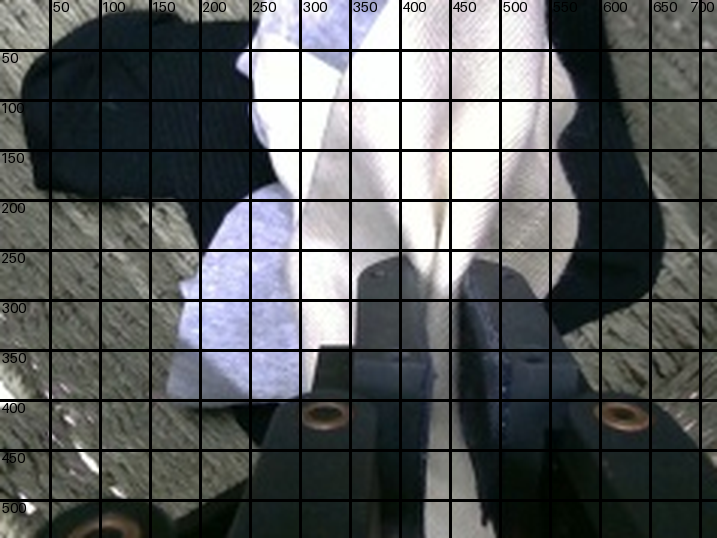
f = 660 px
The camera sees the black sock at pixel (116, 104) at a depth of 26 cm.
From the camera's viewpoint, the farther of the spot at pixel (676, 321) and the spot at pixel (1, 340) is the spot at pixel (676, 321).
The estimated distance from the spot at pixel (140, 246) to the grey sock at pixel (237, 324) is 6 cm.
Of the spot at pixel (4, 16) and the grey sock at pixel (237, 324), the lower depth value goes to the grey sock at pixel (237, 324).
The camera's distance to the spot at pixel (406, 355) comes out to 8 cm.
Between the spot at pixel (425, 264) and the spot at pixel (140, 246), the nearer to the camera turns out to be the spot at pixel (425, 264).
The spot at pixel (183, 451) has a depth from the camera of 26 cm.
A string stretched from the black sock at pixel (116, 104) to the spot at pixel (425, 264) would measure 20 cm.
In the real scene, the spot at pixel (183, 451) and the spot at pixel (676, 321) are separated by 20 cm, point to point.
